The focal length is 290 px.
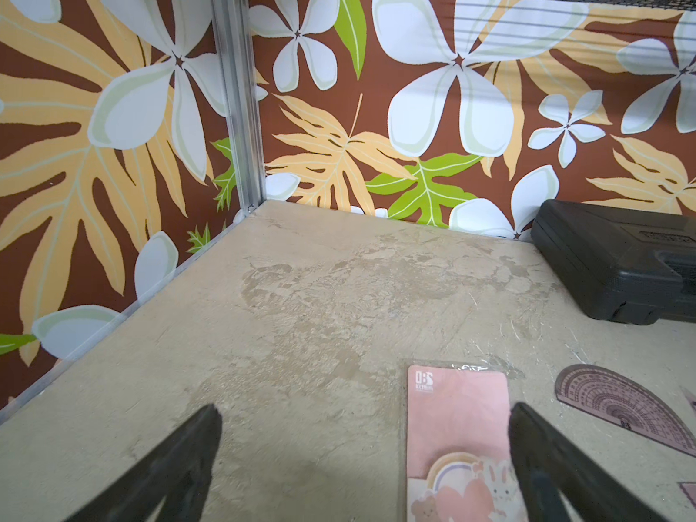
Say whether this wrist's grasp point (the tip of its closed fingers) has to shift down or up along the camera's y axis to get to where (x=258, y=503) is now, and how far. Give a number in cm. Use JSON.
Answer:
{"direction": "down", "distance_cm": 8.5}

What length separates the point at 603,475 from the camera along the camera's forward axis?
63 millimetres

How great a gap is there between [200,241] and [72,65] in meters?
0.236

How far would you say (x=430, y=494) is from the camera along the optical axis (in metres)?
0.182

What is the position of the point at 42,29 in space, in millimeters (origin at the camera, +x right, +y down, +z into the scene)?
(-237, -169, 241)

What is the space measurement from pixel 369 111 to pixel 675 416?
0.468 meters

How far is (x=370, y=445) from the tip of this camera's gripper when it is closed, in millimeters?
130

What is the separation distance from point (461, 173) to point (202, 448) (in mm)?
472

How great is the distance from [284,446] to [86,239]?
0.270 m

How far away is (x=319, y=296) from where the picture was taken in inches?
12.81

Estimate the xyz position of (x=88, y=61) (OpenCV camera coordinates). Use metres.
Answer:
(-0.231, -0.168, 0.276)

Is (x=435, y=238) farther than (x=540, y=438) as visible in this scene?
Yes

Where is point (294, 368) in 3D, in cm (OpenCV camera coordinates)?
(-4.4, 8.5, 25.3)

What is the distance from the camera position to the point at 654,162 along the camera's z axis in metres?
0.386

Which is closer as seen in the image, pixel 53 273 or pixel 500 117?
pixel 53 273

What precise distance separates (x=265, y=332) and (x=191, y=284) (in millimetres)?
115

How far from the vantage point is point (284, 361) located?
25.8cm

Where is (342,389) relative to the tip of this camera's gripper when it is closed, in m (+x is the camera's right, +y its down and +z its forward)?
(-0.010, 0.048, 0.142)

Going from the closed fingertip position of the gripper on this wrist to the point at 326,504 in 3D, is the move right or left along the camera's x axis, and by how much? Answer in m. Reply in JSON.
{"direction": "left", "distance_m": 0.019}

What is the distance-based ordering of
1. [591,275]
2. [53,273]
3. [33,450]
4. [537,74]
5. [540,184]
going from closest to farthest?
[33,450] → [53,273] → [591,275] → [537,74] → [540,184]

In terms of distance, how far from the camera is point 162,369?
0.250 m

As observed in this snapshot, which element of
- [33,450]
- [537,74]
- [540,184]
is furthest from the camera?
[540,184]

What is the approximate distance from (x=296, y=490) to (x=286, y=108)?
0.474 m

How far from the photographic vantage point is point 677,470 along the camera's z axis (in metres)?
0.192

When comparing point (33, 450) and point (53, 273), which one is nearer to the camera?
point (33, 450)

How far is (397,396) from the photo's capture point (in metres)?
0.234

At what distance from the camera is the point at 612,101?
1.196 ft
